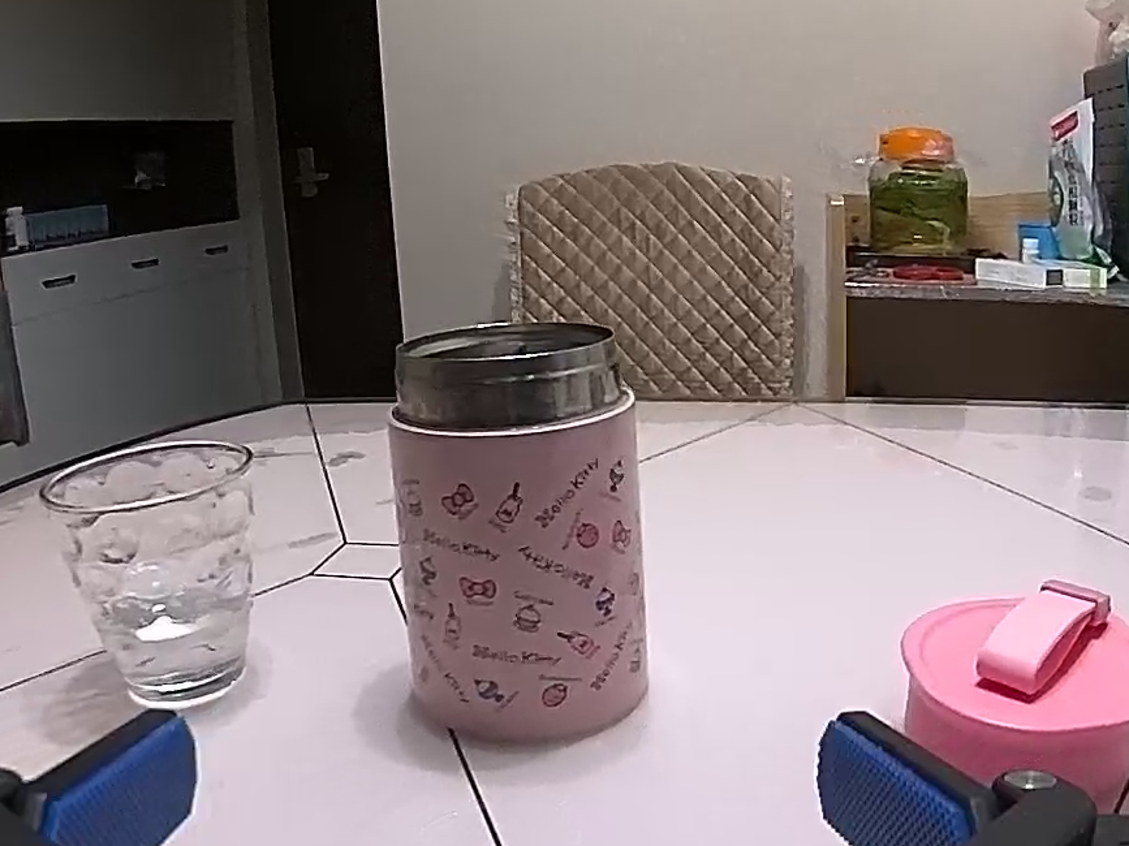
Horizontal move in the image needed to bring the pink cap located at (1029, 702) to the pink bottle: left.
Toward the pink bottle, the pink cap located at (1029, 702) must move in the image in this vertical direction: up.
